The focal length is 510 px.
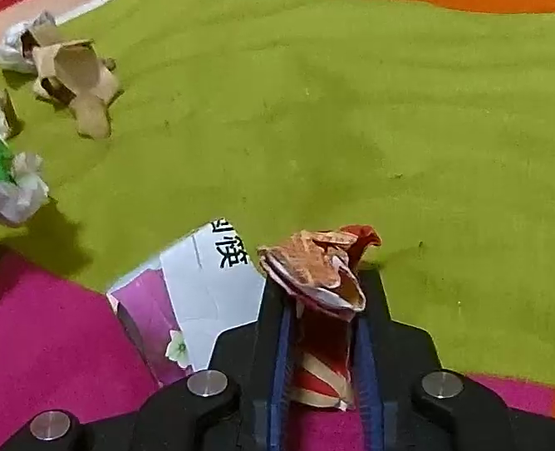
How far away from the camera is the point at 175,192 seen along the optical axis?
0.177 metres

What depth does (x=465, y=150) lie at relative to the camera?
0.166m

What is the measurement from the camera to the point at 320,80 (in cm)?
21.2

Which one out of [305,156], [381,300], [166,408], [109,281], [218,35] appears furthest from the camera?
[218,35]

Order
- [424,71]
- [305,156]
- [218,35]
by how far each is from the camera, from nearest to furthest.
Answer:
1. [305,156]
2. [424,71]
3. [218,35]

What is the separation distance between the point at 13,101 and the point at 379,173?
190mm

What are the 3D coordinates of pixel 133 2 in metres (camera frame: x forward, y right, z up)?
(0.287, -0.092, 0.135)

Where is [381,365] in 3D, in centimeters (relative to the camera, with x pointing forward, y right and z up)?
(8.9, 1.8, -2.6)

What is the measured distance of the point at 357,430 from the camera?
10.3 centimetres

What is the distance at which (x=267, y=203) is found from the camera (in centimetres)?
16.7

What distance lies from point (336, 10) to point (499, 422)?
23.6cm

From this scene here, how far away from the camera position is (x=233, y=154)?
188 mm

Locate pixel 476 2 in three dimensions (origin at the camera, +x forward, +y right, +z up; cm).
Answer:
(25.2, 11.2, 12.3)

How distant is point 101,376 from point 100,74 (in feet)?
0.516

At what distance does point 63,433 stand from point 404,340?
6.3cm

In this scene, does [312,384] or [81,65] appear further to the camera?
[81,65]

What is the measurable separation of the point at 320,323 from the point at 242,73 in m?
0.146

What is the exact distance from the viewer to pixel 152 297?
0.127 meters

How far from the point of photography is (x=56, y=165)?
194 millimetres

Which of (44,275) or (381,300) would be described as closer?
(381,300)

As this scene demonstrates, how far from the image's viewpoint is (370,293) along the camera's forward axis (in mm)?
108

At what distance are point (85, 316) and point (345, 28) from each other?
184mm
